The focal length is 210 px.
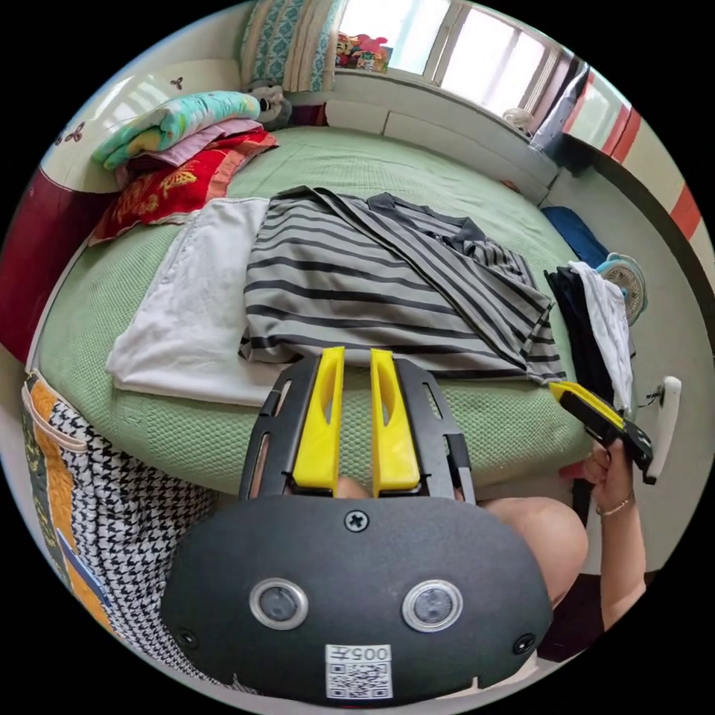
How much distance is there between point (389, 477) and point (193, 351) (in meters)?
0.25

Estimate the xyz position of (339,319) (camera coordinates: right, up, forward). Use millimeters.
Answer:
(-24, 53, 245)

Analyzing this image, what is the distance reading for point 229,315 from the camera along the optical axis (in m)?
0.22

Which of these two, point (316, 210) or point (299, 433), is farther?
point (316, 210)

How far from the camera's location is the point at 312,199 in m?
0.29

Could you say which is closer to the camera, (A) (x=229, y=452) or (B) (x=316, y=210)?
(A) (x=229, y=452)

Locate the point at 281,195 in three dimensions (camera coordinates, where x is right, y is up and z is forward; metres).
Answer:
(-0.144, 0.307, 0.295)

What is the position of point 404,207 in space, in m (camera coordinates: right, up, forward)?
(0.098, 0.342, 0.380)

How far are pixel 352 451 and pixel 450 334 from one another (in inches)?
7.93

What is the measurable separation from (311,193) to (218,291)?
238mm

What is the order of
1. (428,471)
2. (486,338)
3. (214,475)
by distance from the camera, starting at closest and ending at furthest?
(428,471) < (214,475) < (486,338)

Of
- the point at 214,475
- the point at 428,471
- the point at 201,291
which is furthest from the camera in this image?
the point at 201,291

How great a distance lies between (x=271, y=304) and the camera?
0.21 m

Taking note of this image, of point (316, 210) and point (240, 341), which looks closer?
point (240, 341)

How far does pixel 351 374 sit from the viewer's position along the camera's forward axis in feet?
0.79

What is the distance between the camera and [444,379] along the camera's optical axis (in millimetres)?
261

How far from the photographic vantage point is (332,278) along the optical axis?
240mm

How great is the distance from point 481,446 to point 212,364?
0.35m

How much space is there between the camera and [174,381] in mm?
185

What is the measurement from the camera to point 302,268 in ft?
0.75

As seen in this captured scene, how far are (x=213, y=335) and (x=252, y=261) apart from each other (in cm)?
10.1

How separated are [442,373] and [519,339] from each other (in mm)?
192

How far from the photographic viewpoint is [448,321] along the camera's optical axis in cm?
28.1
